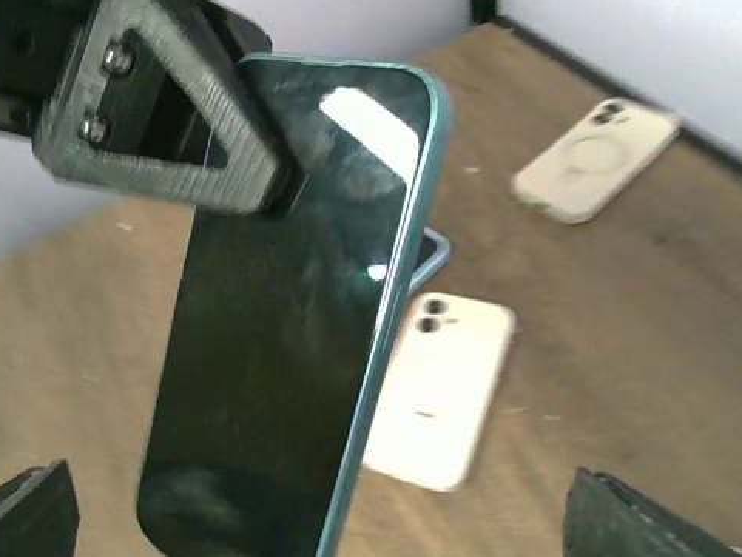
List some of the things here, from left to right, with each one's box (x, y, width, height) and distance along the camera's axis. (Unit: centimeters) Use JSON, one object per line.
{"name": "white smartphone", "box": [364, 293, 151, 199], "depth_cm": 44.5}
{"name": "white smartphone", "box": [511, 99, 169, 125], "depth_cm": 53.9}

